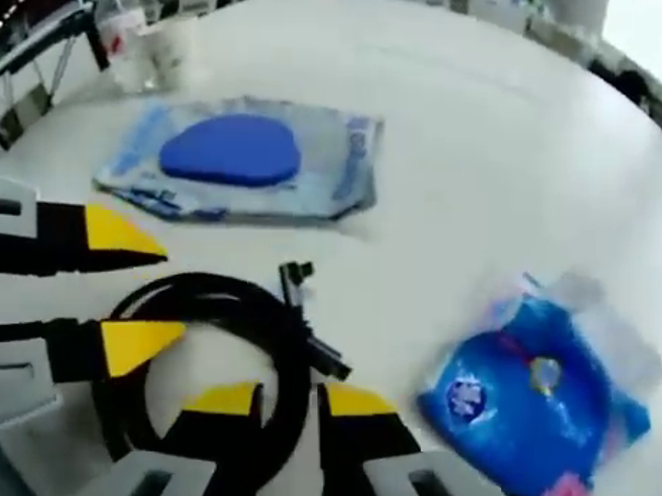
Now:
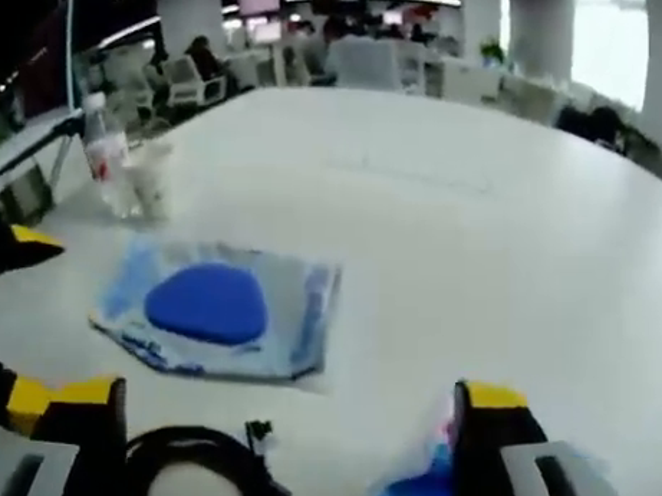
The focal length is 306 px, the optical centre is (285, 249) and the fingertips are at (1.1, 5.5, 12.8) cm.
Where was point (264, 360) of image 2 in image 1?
[300, 198]
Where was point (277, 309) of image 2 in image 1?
[313, 151]
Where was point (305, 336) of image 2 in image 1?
[348, 174]
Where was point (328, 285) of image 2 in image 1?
[370, 130]
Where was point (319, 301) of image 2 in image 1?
[363, 141]
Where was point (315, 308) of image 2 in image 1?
[358, 147]
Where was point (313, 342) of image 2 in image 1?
[358, 180]
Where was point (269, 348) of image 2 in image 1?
[305, 187]
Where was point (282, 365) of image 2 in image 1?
[321, 204]
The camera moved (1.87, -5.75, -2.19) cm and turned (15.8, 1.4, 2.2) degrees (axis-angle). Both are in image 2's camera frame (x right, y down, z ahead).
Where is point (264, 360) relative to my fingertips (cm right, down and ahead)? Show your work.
Match in image 1: (300, 198)
Lens distortion: too large to triangulate
Estimated depth ≈ 20.2 cm
Right of the camera ≈ -1.4 cm
Down from the camera ≈ 7.7 cm
From the fingertips = (right, down, depth) − fingertips = (-1.4, 7.7, 20.2) − (1.1, 5.5, 12.8) = (-2.5, 2.2, 7.4) cm
Between the fingers? no
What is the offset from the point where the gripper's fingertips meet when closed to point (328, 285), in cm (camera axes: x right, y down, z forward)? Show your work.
Match in image 1: (370, 130)
Lens distortion: too large to triangulate
Estimated depth ≈ 23.4 cm
Right of the camera = (x − centre x) × depth / focal length = (328 − 285) × 23.4 / 306 = 3.3 cm
Down from the camera = (y − centre y) × depth / focal length = (285 − 249) × 23.4 / 306 = 2.8 cm
From the fingertips = (right, down, depth) − fingertips = (3.3, 2.8, 23.4) − (1.1, 5.5, 12.8) = (2.2, -2.7, 10.6) cm
Between the fingers? no
